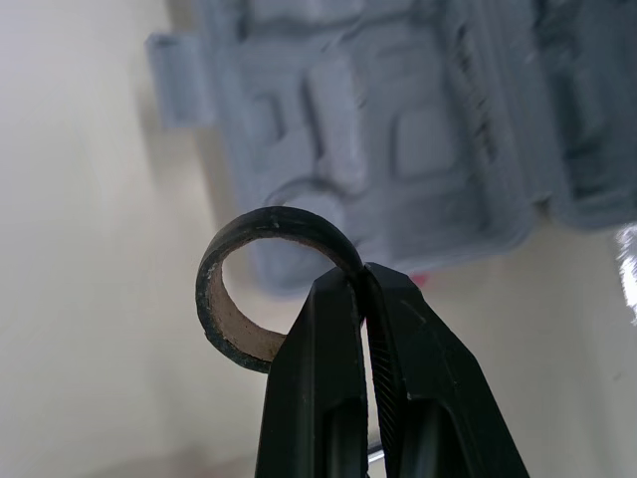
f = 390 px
camera to the tape roll at (279, 220) distance pls
I need it in centimetres. Answer in JSON.
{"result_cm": 8.1}
Camera-to-point (564, 228) range? I need it in centimetres. Answer in JSON.
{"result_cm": 14.8}
Point (409, 364) nearer to the lens than point (374, 66)? Answer in JSON.
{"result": true}
